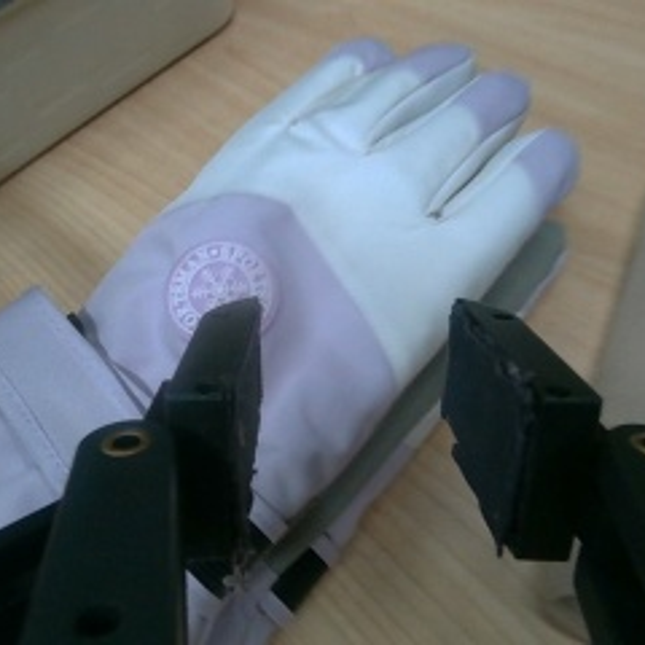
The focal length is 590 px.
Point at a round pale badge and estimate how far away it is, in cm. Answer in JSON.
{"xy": [221, 275], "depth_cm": 15.0}
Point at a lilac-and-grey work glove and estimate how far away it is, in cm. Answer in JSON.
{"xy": [366, 202], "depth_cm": 16.3}
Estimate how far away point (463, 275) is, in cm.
15.0
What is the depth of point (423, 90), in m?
0.189
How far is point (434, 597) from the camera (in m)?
0.169
